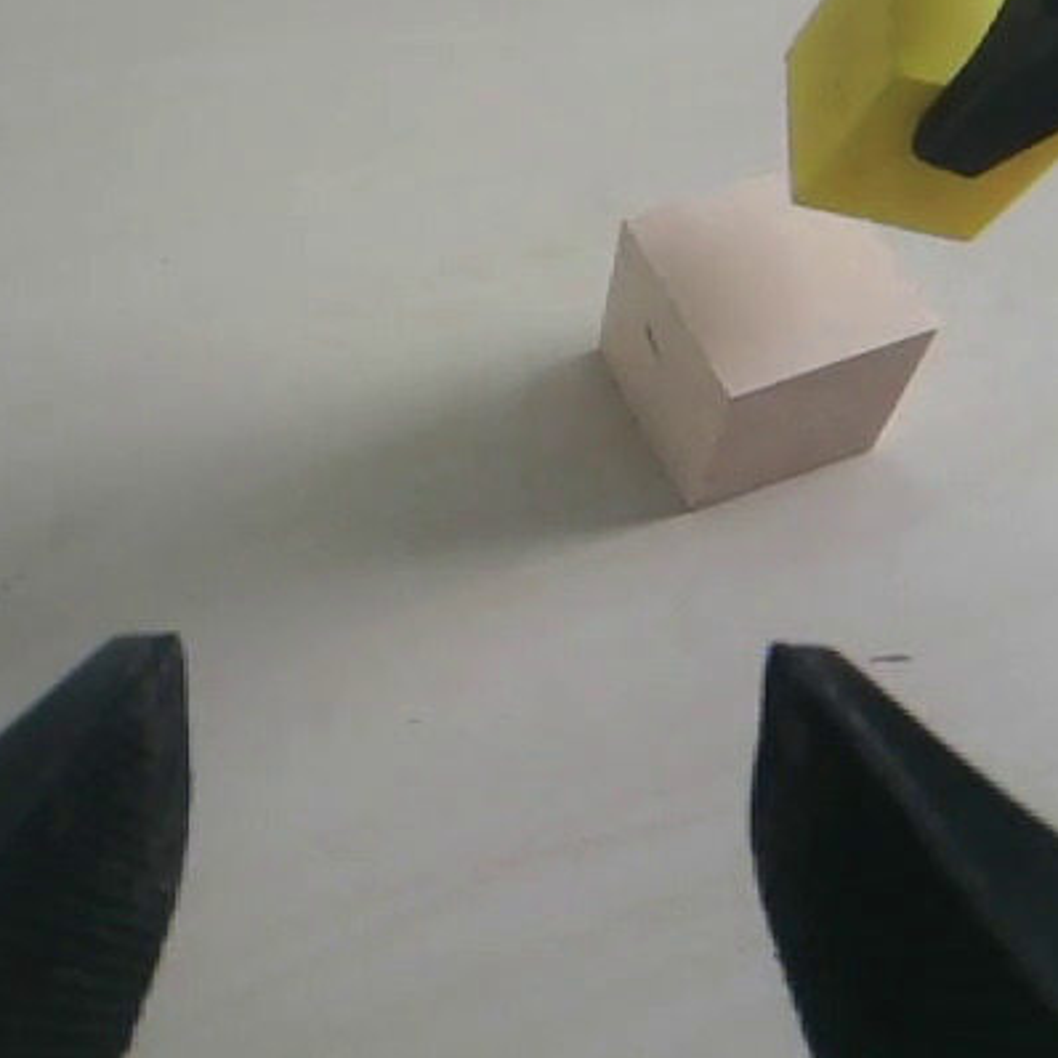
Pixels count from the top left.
[request] If you scatter-plot the objects' pixel coordinates on matplotlib's default y-up axes without inverting them, which of the yellow cube at x=913, y=1 or the small wooden cube at x=764, y=328 is plotted higher?
[reply] the small wooden cube
[request] In a per-half count of items, which half's total, left or right, does the yellow cube at x=913, y=1 add to?
[reply] right
[request] In pixel coordinates where y counts downward from the top row, which of the small wooden cube at x=764, y=328 or the yellow cube at x=913, y=1 has the larger y value?
[reply] the small wooden cube
